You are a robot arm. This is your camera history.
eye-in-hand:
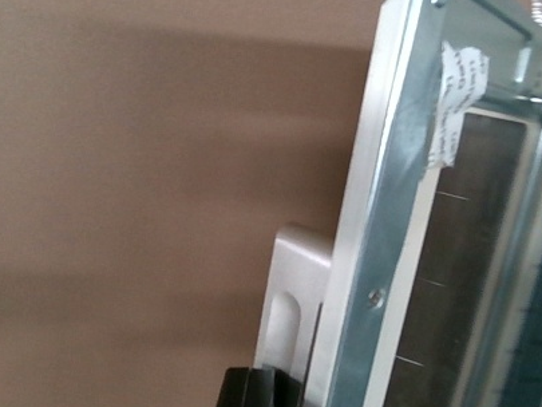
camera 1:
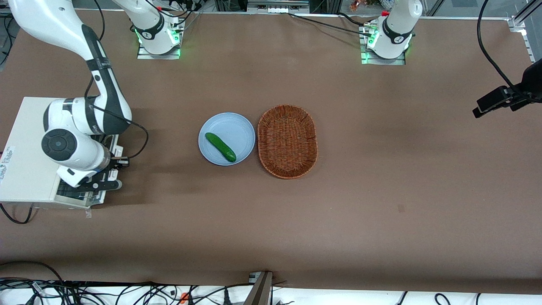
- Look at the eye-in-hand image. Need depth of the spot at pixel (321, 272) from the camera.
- About 16.0 centimetres.
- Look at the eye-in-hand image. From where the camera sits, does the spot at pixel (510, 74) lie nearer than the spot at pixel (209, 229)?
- Yep.
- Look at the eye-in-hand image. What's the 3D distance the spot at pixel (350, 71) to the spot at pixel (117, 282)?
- They're about 15.8 centimetres apart.
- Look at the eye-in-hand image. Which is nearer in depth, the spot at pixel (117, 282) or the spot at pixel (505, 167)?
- Looks like the spot at pixel (505, 167).
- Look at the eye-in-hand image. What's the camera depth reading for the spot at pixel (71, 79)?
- It's about 23.8 centimetres away.
